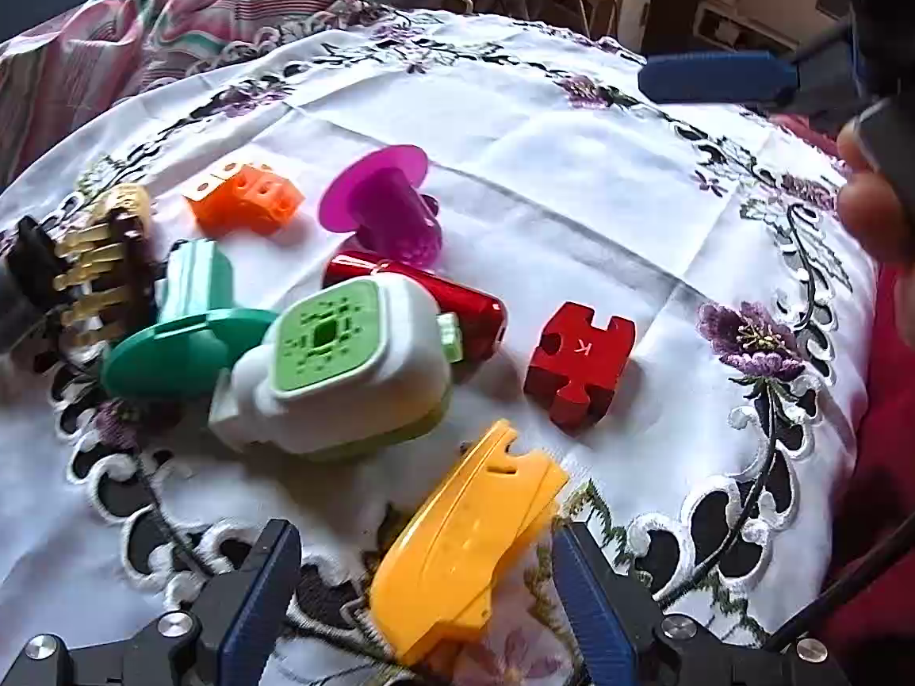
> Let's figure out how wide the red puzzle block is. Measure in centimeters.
3.2 cm.
